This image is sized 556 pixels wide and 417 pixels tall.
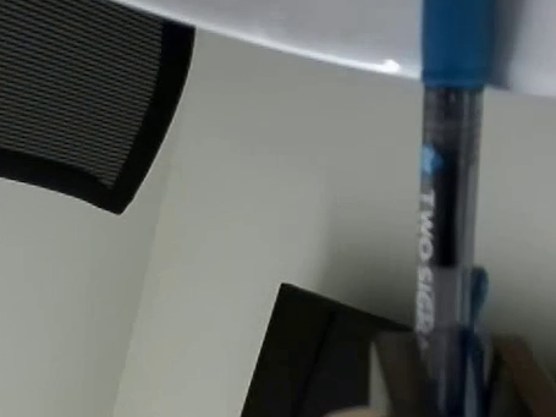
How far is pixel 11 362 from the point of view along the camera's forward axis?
178.2cm

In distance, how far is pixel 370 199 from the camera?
1.629m

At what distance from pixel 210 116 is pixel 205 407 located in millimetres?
607

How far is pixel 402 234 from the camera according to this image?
157.6 cm

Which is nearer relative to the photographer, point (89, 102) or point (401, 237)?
point (89, 102)

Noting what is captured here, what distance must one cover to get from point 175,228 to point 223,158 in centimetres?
19.2

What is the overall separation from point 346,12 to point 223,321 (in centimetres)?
167.3

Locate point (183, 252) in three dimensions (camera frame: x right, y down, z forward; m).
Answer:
(-0.200, 0.095, 1.916)

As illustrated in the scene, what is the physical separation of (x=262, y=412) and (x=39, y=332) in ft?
1.656

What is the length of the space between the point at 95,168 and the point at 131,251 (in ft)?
2.409

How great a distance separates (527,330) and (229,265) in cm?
65.9

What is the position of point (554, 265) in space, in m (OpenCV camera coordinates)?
(0.428, 0.090, 1.386)

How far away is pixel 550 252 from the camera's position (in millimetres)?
1392

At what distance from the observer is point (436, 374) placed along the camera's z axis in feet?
0.506

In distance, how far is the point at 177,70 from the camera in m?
1.230

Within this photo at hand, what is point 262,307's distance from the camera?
1765 mm

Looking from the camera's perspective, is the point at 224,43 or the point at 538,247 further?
the point at 224,43

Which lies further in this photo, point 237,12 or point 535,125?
point 535,125

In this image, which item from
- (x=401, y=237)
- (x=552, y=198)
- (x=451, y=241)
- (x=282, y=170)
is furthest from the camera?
(x=282, y=170)

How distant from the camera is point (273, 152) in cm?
179.1

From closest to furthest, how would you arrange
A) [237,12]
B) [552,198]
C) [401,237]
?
[237,12]
[552,198]
[401,237]

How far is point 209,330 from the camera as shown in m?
1.847

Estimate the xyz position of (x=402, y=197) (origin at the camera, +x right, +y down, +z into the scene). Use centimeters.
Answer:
(22.0, -1.8, 158.7)
